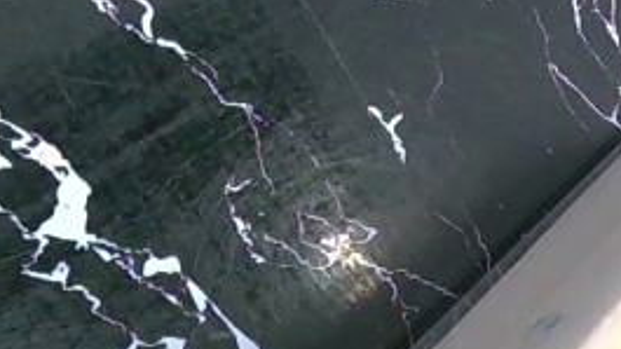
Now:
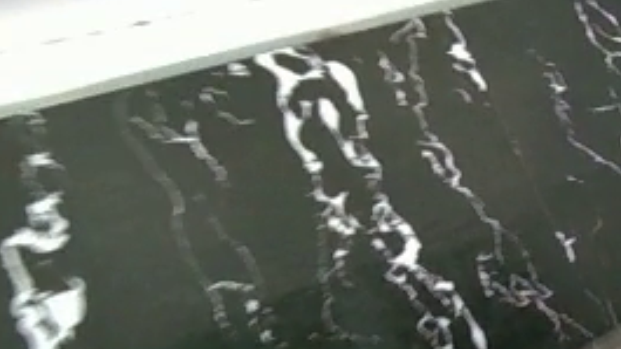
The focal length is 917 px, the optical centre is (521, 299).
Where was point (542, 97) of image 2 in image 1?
out of view
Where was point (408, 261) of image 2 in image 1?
[70, 229]
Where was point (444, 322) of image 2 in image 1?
[174, 344]
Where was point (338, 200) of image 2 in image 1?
out of view
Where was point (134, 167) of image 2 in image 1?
out of view
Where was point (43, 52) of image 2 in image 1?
out of view
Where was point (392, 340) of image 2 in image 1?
out of view
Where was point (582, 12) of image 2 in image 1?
out of view
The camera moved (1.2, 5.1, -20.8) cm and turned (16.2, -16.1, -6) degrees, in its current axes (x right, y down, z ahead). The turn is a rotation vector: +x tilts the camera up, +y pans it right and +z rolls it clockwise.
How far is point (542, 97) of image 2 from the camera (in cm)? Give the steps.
Match in image 1: out of view, so can't triangulate
Depth by eye ≈ 46.4 cm
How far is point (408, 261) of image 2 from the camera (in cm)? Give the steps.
Match in image 1: (70, 229)
Lens distortion: small
With the camera's turn undone = (70, 229) rotated by (-16.2, 16.1, 6) degrees = (351, 456)
Disparity in y = 456 - 261 = 195 px
Pixels from centre = 456 - 299 = 157 px
Depth = (focal length × move down - pixels from centre × move ahead) / disparity = (917 × 5.1 - 157 × (-20.8)) / 195 = (4676.7 - (-3265.6)) / 195 = 7942.3 / 195 = 40.7 cm
